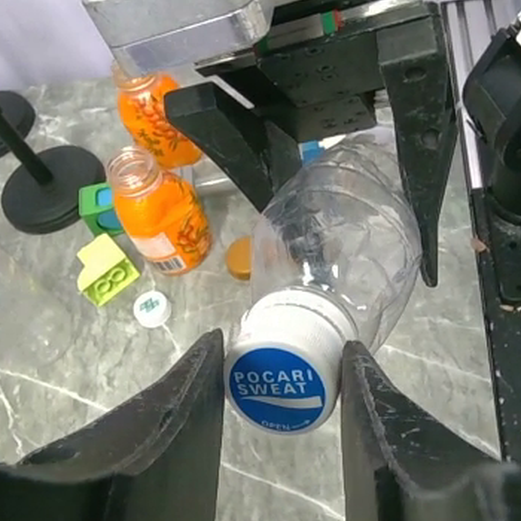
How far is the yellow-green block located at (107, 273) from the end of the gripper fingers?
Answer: 397 mm
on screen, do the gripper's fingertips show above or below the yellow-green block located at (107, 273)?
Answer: below
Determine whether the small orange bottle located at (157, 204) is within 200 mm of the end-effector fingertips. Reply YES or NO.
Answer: NO
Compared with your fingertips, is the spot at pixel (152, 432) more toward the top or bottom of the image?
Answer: bottom
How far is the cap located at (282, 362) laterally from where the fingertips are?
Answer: left by 1 mm
